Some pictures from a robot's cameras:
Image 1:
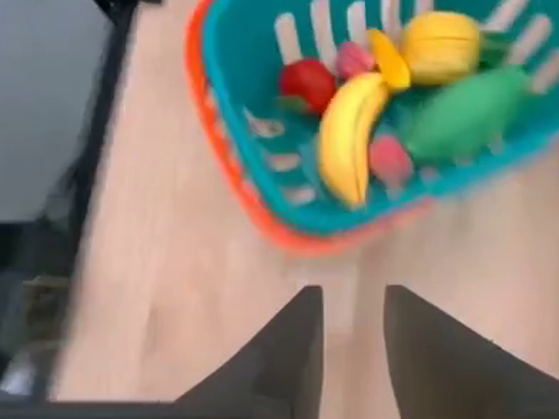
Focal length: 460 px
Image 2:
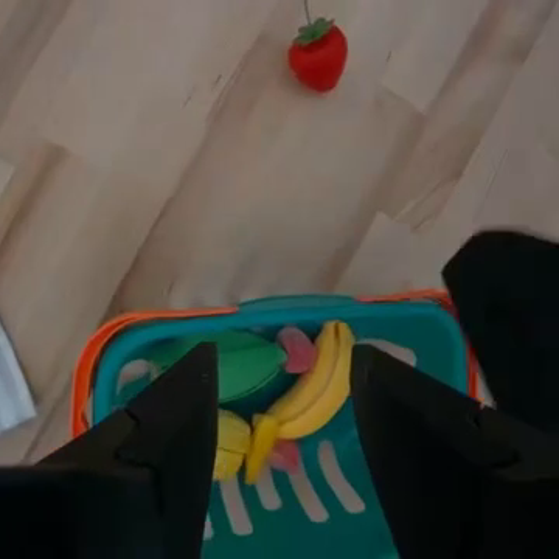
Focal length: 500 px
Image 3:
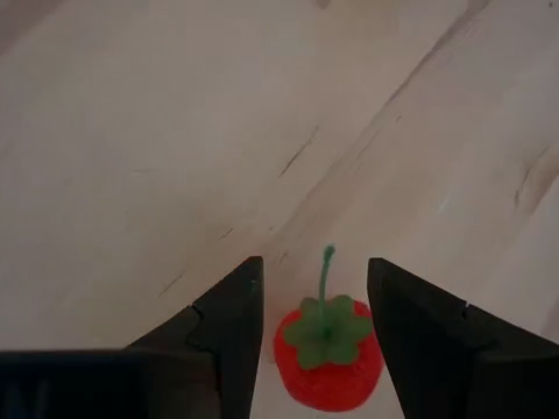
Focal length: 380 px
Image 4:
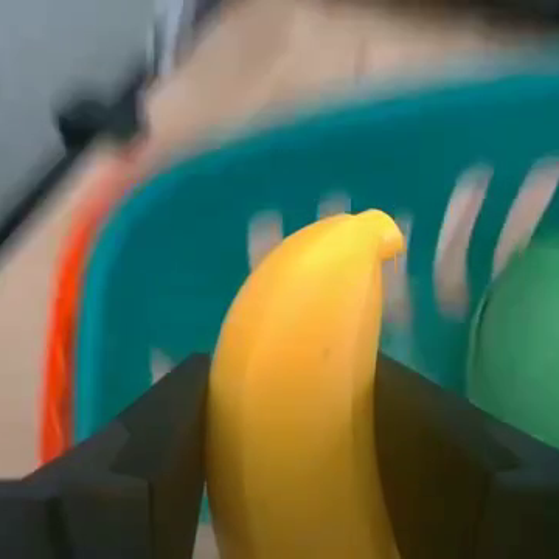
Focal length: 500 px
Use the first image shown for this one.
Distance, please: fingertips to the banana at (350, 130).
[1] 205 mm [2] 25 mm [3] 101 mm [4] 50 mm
1
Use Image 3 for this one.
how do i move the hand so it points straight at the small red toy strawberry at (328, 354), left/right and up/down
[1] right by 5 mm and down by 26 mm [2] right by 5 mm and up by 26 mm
1
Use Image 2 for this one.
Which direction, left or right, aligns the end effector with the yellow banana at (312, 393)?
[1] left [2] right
2
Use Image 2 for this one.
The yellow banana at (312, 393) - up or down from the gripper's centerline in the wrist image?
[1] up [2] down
2
